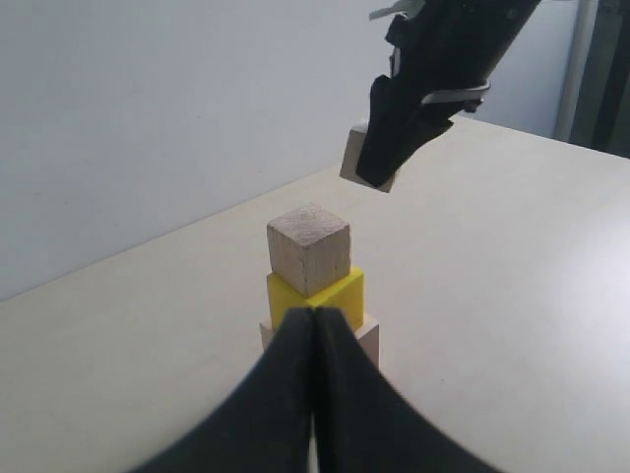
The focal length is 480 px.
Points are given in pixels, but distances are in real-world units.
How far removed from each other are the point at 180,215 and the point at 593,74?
53.43 inches

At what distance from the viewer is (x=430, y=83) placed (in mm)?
296

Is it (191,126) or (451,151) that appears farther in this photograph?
(451,151)

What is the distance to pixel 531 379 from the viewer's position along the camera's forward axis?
1.565 feet

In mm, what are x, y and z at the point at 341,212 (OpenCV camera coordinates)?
(46, -4, 782)

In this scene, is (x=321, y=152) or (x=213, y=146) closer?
(x=213, y=146)

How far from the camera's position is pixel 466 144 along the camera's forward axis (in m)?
0.986

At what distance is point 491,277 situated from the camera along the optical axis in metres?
0.617

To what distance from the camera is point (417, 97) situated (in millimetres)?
303

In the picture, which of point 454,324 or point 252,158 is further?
point 252,158

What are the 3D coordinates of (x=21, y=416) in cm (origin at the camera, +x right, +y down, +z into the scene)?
(-28.4, 19.6, 47.6)

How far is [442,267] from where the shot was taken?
63.9 cm

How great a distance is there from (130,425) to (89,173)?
1.097 feet

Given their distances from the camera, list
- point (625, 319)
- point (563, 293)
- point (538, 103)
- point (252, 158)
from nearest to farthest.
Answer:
point (625, 319), point (563, 293), point (252, 158), point (538, 103)

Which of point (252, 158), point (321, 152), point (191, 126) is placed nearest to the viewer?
point (191, 126)

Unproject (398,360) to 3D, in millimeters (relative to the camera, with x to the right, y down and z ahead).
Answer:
(89, 152, 508)

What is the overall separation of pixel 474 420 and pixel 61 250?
548 mm

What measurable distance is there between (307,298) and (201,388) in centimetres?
18.5

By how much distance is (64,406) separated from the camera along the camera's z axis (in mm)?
483

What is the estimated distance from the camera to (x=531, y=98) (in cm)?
131.4

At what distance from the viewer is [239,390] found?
0.079 meters

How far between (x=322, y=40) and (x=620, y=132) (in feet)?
4.217

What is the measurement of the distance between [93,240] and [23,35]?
0.273 m
